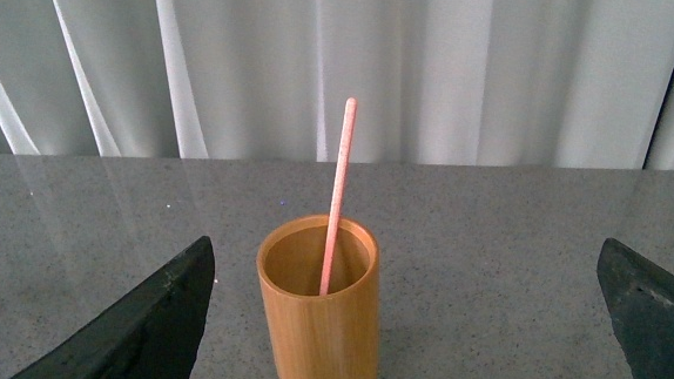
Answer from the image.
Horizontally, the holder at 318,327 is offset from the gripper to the left.
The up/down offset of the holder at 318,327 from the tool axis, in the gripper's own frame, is 17.8 cm down.
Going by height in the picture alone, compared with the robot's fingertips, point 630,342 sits lower.
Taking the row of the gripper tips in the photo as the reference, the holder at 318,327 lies below it.
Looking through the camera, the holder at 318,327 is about 29.5 cm away.
